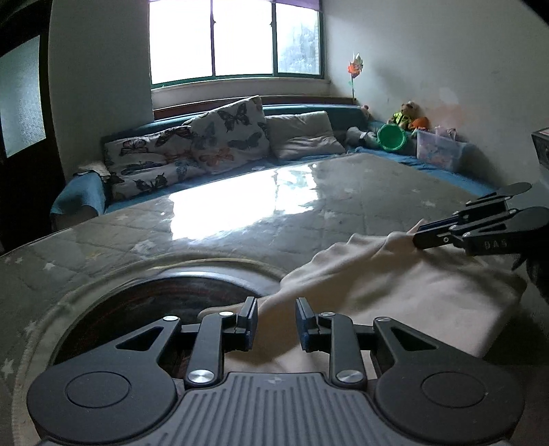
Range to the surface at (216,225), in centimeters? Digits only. 33.4
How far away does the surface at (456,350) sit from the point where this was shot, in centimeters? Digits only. 6.0
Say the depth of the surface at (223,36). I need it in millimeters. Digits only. 2062
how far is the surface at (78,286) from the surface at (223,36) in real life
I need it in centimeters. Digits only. 294.4
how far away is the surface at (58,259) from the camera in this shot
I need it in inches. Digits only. 10.7
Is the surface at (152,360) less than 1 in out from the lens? no
